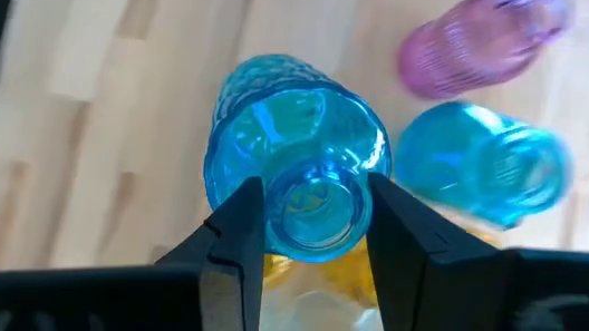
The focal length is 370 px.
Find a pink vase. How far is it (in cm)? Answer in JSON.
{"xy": [472, 48], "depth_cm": 22.9}
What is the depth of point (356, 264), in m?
0.208
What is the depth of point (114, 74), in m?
0.349
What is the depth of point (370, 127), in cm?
11.0
